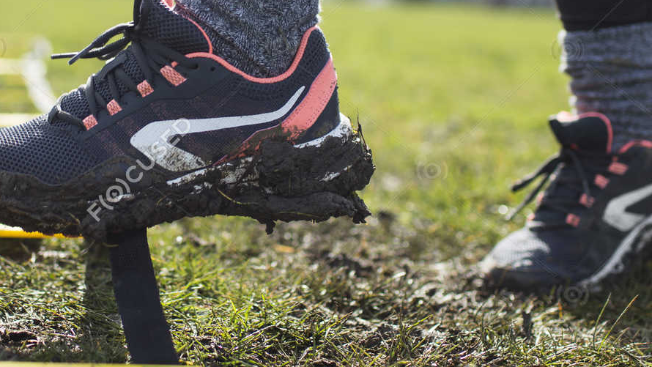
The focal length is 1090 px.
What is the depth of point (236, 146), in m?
0.673
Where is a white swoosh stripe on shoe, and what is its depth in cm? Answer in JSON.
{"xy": [200, 124], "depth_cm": 66.8}
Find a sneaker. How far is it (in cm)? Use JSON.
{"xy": [171, 139], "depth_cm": 66.4}
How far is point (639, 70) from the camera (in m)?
0.814
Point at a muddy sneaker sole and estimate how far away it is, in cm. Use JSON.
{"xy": [178, 196], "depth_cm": 66.4}
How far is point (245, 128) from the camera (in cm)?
67.3
